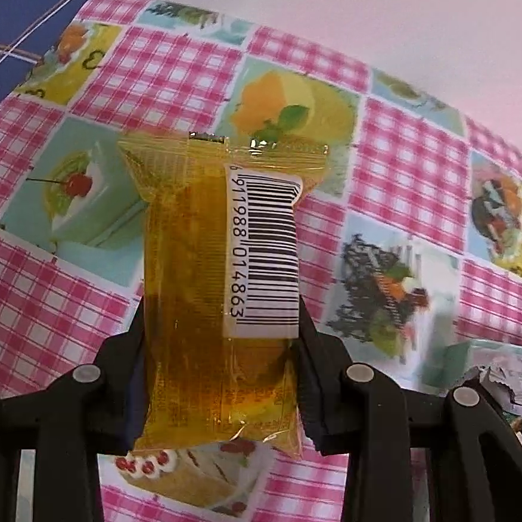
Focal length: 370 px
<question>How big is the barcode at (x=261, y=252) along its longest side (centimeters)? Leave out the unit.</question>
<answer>4.5</answer>
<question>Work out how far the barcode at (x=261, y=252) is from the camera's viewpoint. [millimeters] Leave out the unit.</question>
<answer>92</answer>
